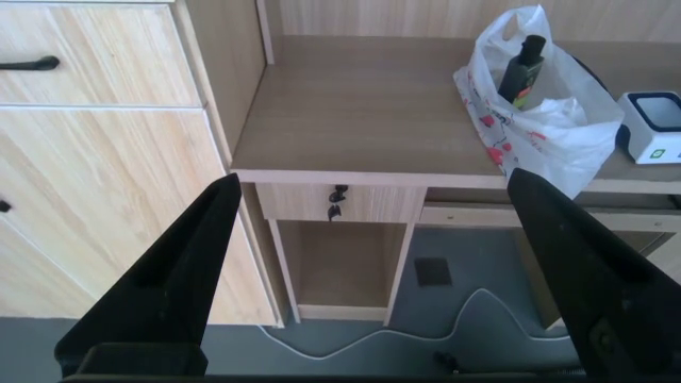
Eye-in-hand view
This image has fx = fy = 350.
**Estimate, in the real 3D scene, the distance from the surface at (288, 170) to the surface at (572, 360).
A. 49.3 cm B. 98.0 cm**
B

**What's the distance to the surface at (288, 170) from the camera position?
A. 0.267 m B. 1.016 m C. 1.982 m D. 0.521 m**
D

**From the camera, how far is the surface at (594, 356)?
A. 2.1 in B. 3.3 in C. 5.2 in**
B

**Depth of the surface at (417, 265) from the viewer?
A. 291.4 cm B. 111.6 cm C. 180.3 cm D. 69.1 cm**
B

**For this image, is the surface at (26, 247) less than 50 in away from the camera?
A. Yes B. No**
A

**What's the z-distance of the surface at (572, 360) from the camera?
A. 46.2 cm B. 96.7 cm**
B

